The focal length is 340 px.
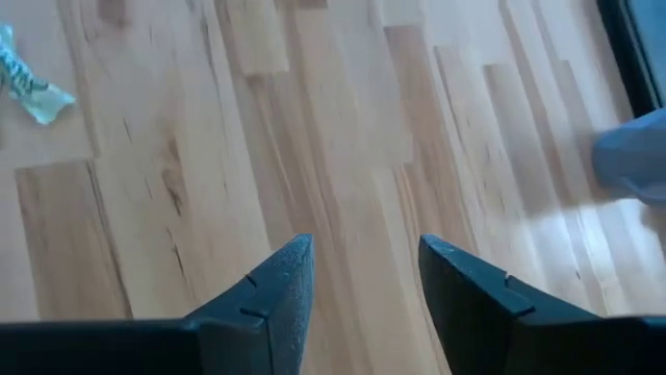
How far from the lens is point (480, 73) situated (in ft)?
1.015

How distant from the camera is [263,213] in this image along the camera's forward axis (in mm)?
233

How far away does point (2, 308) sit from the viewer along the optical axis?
0.600 ft

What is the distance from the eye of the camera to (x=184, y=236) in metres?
0.215

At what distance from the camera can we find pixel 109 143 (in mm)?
210

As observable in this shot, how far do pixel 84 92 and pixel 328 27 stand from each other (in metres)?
0.177

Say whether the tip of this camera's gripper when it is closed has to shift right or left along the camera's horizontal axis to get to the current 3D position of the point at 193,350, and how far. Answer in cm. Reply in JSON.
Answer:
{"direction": "left", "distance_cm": 2.6}

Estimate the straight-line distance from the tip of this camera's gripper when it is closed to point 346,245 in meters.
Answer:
0.140

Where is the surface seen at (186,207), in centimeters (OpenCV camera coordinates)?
(-9.6, 1.2, 21.8)

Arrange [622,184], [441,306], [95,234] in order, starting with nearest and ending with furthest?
[441,306]
[95,234]
[622,184]

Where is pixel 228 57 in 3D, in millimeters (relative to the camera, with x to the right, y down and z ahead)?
(-77, -94, 241)

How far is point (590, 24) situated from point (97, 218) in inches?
19.47

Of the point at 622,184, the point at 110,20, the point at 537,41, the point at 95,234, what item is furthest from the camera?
the point at 537,41

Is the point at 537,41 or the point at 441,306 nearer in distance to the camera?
the point at 441,306

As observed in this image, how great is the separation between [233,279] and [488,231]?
0.209 meters

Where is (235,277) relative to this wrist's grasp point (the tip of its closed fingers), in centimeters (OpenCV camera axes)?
(-7.6, 4.0, 11.2)

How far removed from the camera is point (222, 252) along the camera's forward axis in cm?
22.1

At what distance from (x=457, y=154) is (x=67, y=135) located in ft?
0.921

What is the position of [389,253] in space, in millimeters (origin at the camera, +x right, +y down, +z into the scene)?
(41, 49, 256)

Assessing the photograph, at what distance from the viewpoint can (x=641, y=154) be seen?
28.9cm

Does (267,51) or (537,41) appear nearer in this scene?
(267,51)

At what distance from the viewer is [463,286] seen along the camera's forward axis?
76 millimetres

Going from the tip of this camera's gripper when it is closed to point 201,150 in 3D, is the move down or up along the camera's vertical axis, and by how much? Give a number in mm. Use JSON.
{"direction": "up", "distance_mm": 44}

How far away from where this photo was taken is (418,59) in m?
0.291

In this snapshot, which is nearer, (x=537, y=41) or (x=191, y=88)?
(x=191, y=88)

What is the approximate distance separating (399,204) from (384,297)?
0.071m

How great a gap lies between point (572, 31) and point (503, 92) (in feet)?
0.424
